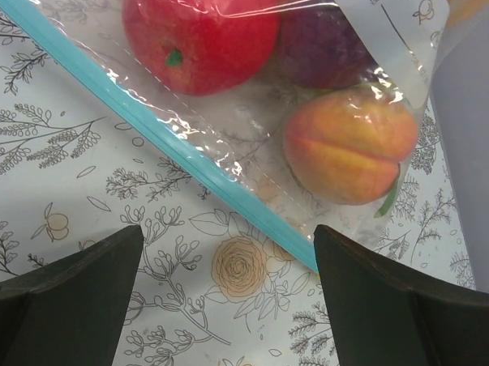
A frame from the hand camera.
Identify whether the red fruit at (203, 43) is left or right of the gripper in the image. Left
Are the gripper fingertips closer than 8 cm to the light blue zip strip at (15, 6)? No
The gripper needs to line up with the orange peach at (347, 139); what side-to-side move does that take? 6.5 cm right
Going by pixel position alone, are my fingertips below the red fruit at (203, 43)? Yes
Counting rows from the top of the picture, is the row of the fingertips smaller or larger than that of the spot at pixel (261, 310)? Smaller
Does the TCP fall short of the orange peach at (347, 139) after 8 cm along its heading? No
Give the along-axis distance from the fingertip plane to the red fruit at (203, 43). 5.9 cm
